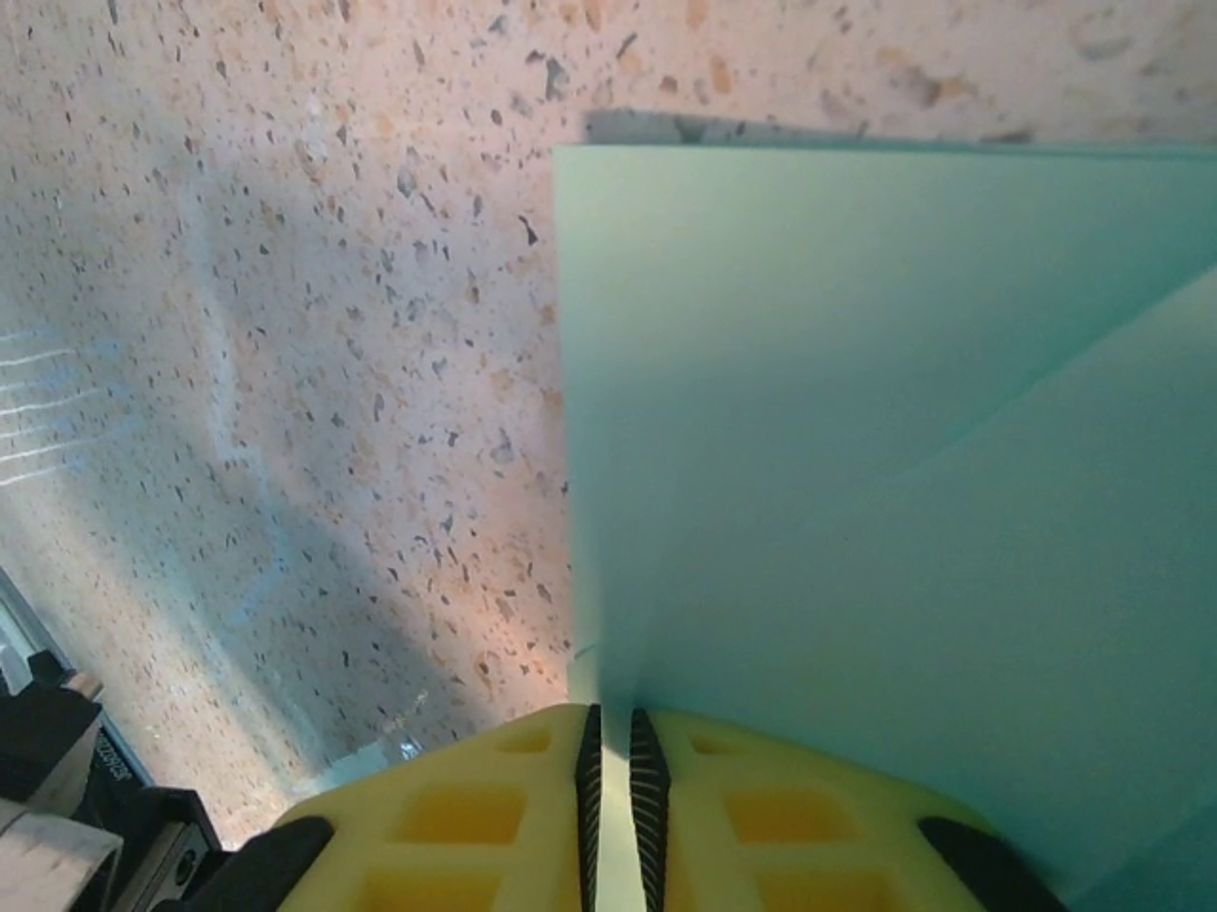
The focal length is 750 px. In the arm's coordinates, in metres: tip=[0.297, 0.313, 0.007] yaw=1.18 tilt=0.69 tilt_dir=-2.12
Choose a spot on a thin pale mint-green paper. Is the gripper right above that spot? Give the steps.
Thin pale mint-green paper: pixel (894, 390)
Going straight down, the gripper lands at: (634, 729)
Gap right in the image: about 0.028 m
Gap up in the image: about 0.050 m
Image right, in the arm's axes = (cos(yaw), sin(yaw)) = (cos(1.18), sin(1.18)) = (0.381, 0.925)
Image up, in the arm's axes = (-sin(yaw), cos(yaw)) = (-0.925, 0.381)
Move = gap right * image right + gap up * image up = 0.028 * (0.381, 0.925) + 0.050 * (-0.925, 0.381) = (-0.036, 0.045) m
New position = tip + move = (0.297, 0.313) + (-0.036, 0.045) = (0.261, 0.358) m
Length of the move = sqrt((-0.036)^2 + 0.045^2) = 0.058 m
Lined up (within 0.02 m)? 0.058 >= 0.02, so no
